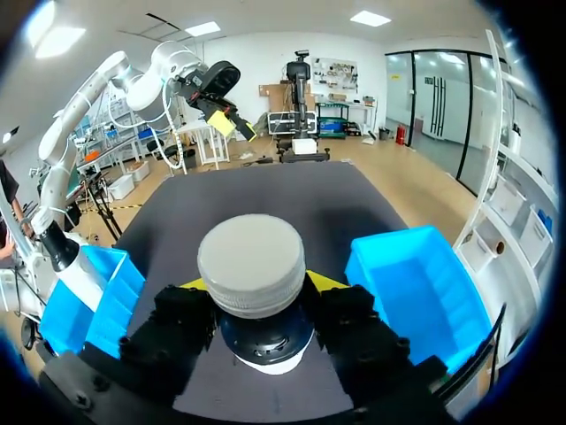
Tell me the distance from the camera to the cap located at (252,264). Tell me briefly. -> Somewhere near 6.6 cm.
600 cm — is pixel (317,112) closer than that to the camera? Yes or no? -> Yes
How far away does pixel (292,290) sit from the point where this was shot? Answer in a sentence. -> Pixel (292,290) sits about 6.5 cm away.
